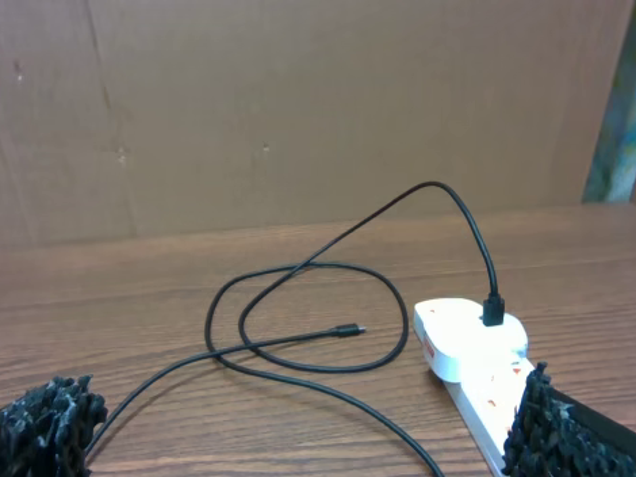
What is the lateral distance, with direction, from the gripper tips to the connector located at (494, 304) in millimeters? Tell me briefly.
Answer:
Probably 131 millimetres to the right.
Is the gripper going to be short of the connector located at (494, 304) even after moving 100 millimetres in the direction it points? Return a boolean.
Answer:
true
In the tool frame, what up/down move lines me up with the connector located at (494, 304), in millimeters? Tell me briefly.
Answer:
Move the gripper 96 millimetres down.
